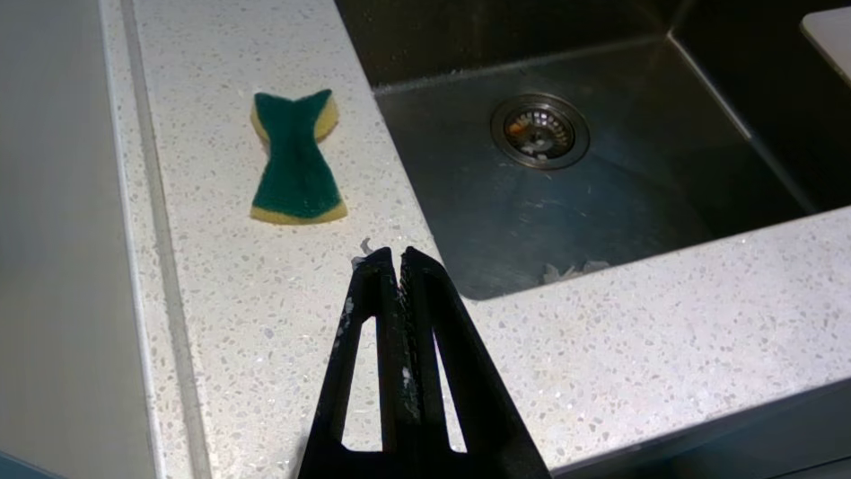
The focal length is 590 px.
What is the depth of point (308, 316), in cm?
32.0
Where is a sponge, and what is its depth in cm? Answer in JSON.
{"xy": [296, 197], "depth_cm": 35.3}
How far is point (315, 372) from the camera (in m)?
0.302
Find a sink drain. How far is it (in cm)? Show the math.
Position in the image: (539, 132)
Endpoints: (492, 132), (588, 132)
Size in the image = 588 − 492 = 96 px
Real size ≈ 10.7 cm
Depth = focal length × real size / size in the image = 590 × 10.7 / 96 = 65.8 cm
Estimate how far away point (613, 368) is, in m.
0.306
